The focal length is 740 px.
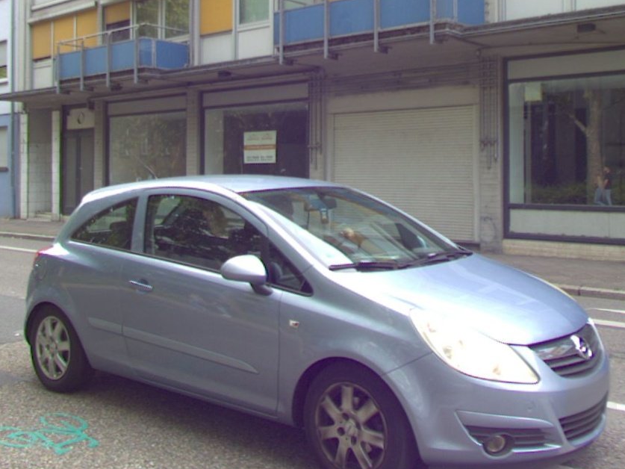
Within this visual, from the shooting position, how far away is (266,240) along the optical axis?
528cm

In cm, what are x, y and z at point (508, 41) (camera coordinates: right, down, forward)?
(334, -321, 1247)

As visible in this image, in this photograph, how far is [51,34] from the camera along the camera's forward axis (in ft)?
72.6

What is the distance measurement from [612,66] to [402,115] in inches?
158

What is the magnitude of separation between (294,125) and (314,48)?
42.6 feet

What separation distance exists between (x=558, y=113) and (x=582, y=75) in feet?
36.7

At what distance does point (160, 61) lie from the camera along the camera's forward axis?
1731cm

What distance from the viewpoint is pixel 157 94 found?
61.9 ft

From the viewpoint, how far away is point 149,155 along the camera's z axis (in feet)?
71.6

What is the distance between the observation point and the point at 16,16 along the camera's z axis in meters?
23.2

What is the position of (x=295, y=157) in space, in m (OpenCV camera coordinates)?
(-0.62, -2.74, 26.73)

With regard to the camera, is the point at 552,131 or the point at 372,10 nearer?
the point at 372,10

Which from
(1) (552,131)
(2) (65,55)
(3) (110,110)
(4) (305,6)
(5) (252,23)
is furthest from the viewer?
(1) (552,131)

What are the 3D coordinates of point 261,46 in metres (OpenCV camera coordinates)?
(-1.15, -4.15, 16.54)

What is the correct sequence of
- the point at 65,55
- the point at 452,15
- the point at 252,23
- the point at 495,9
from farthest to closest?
the point at 65,55 > the point at 252,23 > the point at 495,9 > the point at 452,15

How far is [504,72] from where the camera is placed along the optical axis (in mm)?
12688

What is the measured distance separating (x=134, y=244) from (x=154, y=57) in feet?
43.5

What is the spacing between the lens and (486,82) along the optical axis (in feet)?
42.3

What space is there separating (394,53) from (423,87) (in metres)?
0.83

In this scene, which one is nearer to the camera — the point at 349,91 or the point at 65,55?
the point at 349,91

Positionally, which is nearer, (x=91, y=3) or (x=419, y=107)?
(x=419, y=107)

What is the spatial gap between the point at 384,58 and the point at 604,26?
435 centimetres

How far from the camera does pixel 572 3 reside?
11.9 m
